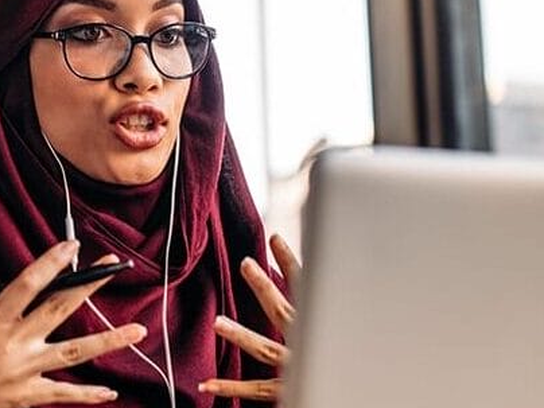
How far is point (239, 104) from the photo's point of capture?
179 cm

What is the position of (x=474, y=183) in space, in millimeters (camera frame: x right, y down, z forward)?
(98, -10, 720)

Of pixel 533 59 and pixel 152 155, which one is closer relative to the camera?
pixel 152 155

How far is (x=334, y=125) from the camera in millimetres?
1930

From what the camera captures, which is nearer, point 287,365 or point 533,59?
point 287,365

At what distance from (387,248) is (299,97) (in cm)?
125

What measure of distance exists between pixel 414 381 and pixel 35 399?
843 mm

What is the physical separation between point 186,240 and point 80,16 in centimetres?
26

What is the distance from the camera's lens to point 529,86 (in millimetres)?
1883

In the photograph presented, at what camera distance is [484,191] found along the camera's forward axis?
2.37 ft

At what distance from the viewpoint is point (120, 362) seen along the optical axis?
1524 millimetres

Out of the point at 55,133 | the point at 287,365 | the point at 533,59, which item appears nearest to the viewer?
the point at 287,365

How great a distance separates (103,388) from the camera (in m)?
1.51

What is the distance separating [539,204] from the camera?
740mm

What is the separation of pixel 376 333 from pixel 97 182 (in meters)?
0.90

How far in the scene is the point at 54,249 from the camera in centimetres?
150

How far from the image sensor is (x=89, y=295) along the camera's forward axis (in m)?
1.51

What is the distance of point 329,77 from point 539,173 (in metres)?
1.22

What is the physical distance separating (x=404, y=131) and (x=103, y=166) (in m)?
0.46

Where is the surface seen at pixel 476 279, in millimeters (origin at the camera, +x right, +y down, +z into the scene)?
(98, 36, 719)

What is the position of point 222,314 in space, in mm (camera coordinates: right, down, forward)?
(-53, 119, 1589)

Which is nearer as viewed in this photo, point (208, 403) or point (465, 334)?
point (465, 334)

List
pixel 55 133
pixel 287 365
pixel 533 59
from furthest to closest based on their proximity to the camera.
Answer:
pixel 533 59
pixel 55 133
pixel 287 365
